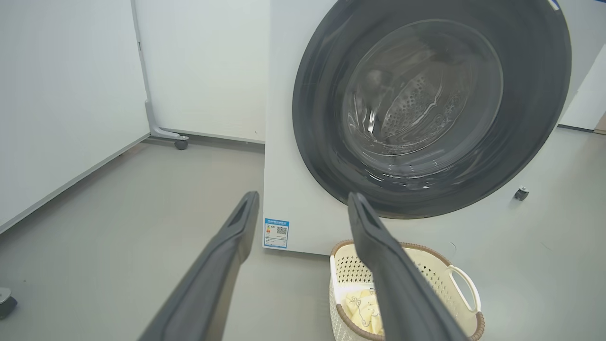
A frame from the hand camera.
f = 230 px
> Is the blue sticker narrow enough to fit in the gripper, which opens to 4.3 cm? Reply YES or NO.
NO
> one word, left or right: which side of the blue sticker is the washing machine at (419, 84) on in the picture?
right
> How far should the cloth at (362, 311) move left/right, up/down and forward/back, in the camera's frame, to reach where the blue sticker at (276, 226) is? I need it in centimeters.
left 19.3 cm, up 14.2 cm, forward 13.6 cm
> To put the cloth at (362, 311) at the washing machine at (419, 84), which way in the frame must it move? Answer with up or down.
up
